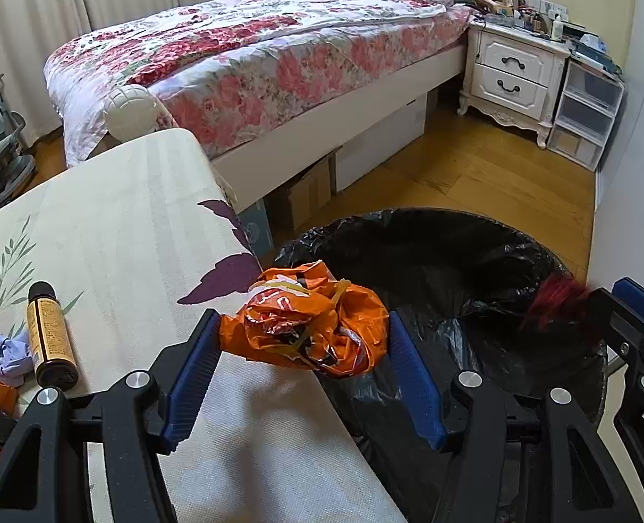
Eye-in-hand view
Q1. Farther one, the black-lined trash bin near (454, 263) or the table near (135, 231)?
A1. It's the black-lined trash bin.

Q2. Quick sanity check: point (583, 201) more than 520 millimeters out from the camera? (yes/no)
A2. Yes.

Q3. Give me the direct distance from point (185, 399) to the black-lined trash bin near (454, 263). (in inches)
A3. roughly 11 inches

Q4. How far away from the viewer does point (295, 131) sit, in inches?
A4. I'd say 31 inches.

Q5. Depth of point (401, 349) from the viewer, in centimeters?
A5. I'd say 10 centimeters.

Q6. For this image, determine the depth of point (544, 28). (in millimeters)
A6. Somewhere near 1117 millimeters.

